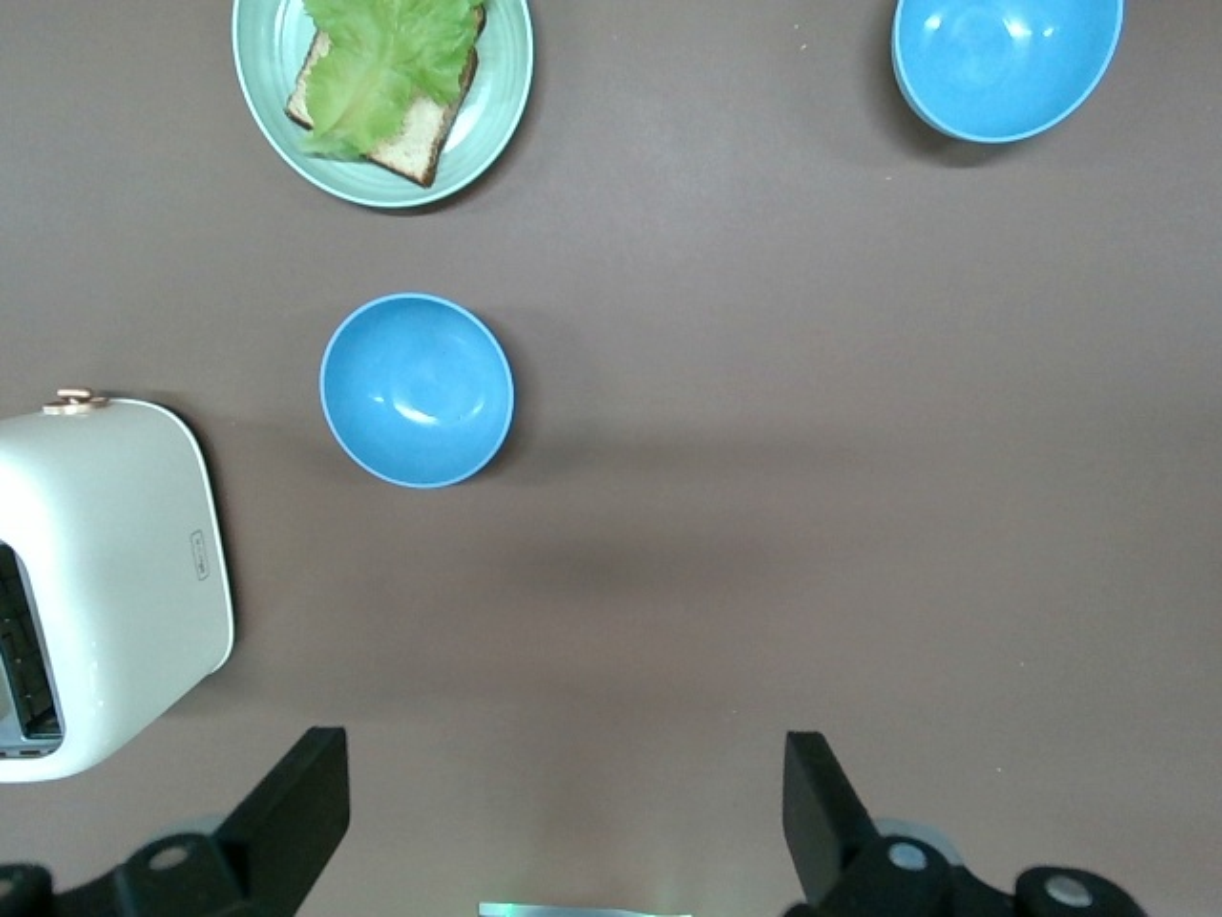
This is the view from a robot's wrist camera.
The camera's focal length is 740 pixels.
Which direction, right or left, gets the blue bowl at pixel [413, 381] over to the white toaster? Answer: left
Quick check: is the blue bowl at pixel [413, 381] too wide for fingers that open to 300mm? Answer: Nope
Hey, how would you shift the pale-green plate at pixel [273, 29] so it ends up where the blue bowl at pixel [413, 381] is? Use the camera's left/right, up/down and forward/back. Use mm. Roughly is fine. Positive means left and down and forward. Answer: [-80, 232, 58]
Direction in the image for moving the blue bowl at pixel [413, 381] to the white toaster? Answer up or down. Answer: down
